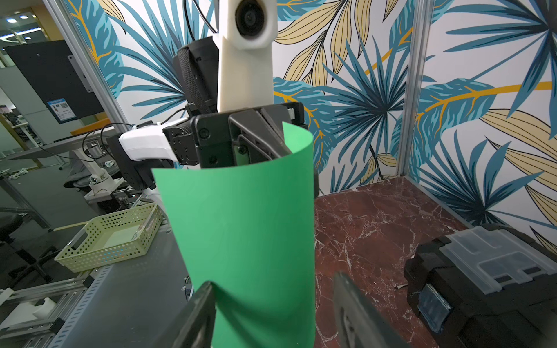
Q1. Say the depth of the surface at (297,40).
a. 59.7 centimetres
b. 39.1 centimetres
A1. a. 59.7 centimetres

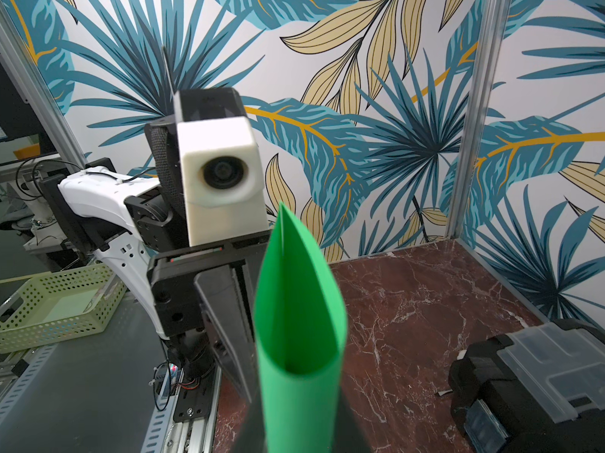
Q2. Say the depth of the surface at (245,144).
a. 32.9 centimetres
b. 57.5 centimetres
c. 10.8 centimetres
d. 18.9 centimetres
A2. c. 10.8 centimetres

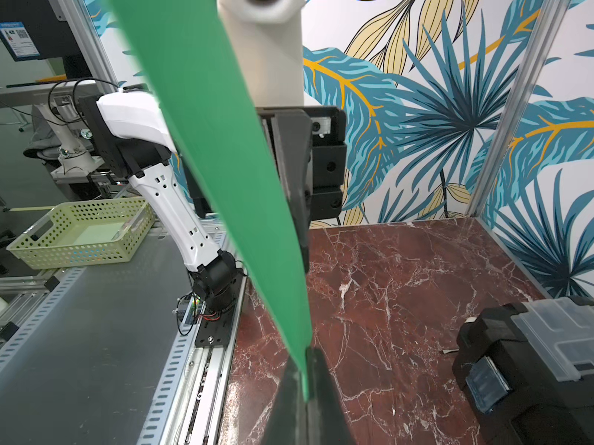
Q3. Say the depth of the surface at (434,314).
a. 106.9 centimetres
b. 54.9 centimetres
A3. b. 54.9 centimetres

